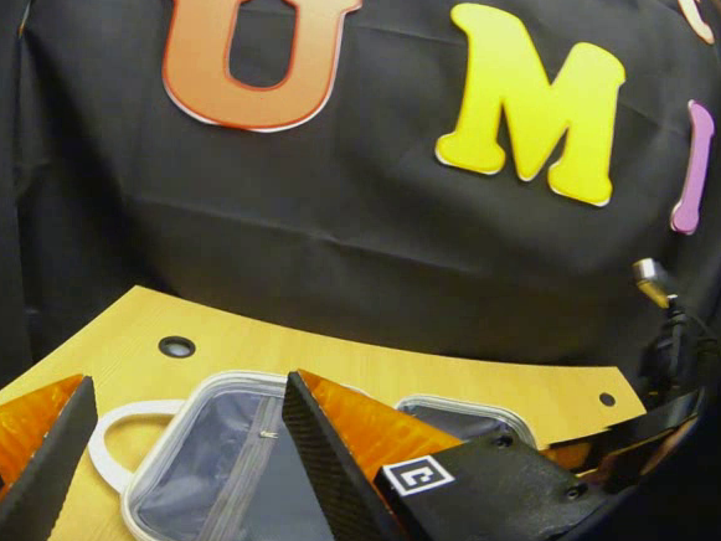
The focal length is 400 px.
Query: From the camera, how far is the spot at <30, 428>, in cm?
Result: That's 7.4 cm.
Query: How far is the suitcase at <232, 493> from where the picture was taken, in cm?
Result: Estimated at 26.3 cm.
Query: What's the depth of the spot at <70, 93> in this frame, in cm?
Result: 42.2 cm or so.
Query: i need the depth for the spot at <305, 180>
(in cm)
Result: Close to 52.4 cm.
Query: Tell me how far into the scene the spot at <200, 159> sits, measured from the camera. (in cm)
Result: That's 50.5 cm.
Query: How distant is the suitcase at <232, 493> from the spot at <444, 297>, in cm?
Result: Estimated: 43.0 cm.
